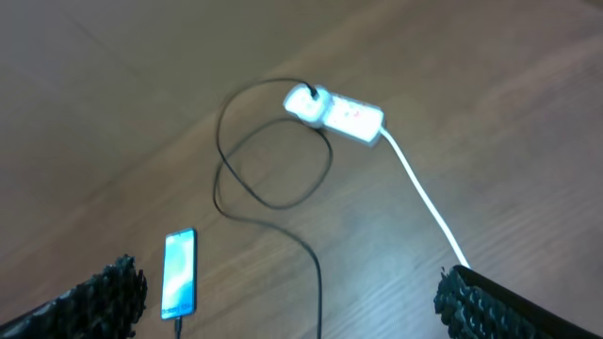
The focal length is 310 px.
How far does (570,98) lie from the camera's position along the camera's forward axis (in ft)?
1.469

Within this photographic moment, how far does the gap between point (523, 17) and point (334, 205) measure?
0.470 m

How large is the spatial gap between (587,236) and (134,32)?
0.772 metres

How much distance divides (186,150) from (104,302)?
0.703m

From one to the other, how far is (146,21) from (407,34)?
509 millimetres

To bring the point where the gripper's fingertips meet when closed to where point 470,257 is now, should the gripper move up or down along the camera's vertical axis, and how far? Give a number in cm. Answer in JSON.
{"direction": "down", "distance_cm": 8.7}

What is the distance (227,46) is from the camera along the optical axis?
66.0 cm

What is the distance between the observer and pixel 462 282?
0.087 m

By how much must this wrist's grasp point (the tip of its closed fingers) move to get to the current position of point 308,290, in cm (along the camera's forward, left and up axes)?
(38.6, -1.6, -15.8)

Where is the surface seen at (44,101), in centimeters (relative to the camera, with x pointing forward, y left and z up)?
(59.6, 50.0, 13.2)

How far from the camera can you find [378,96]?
58.3 cm

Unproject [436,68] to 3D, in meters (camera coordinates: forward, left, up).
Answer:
(0.560, -0.254, 0.184)

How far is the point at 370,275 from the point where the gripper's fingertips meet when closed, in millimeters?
395

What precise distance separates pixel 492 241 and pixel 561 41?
1.155ft

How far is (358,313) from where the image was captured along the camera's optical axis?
0.439m

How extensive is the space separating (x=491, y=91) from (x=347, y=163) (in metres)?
0.263

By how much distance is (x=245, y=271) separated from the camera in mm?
537

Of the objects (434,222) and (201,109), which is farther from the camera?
(201,109)

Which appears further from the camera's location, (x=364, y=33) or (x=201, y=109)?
(x=201, y=109)

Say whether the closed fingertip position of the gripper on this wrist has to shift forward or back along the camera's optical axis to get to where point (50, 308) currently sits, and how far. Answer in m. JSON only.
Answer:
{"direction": "back", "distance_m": 0.031}

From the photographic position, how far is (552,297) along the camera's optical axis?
1.193 feet

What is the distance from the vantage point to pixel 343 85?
0.630 metres

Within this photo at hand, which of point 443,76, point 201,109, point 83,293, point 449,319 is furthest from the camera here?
point 201,109

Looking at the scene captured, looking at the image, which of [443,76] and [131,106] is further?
[131,106]

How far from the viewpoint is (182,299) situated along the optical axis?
0.555 meters

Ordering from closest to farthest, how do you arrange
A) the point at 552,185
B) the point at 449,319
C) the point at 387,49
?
1. the point at 449,319
2. the point at 552,185
3. the point at 387,49

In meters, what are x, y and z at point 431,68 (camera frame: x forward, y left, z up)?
(0.563, -0.245, 0.185)
